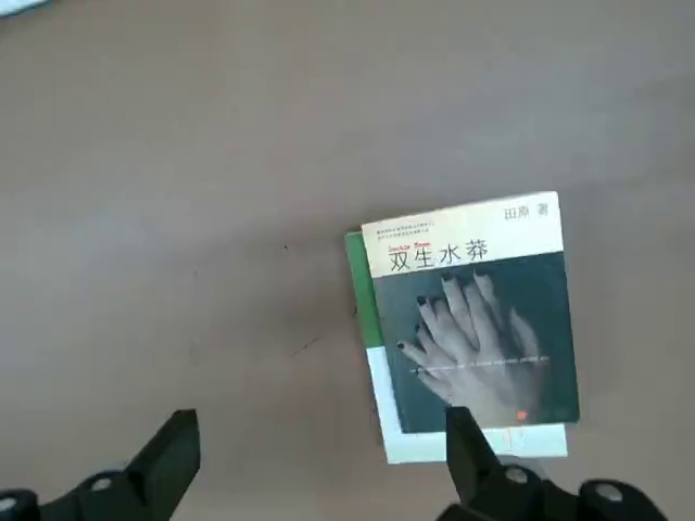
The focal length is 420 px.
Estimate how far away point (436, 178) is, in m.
0.417
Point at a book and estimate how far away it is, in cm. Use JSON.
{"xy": [493, 250], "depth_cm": 36.1}
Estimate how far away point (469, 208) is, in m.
0.356
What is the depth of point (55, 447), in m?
0.548
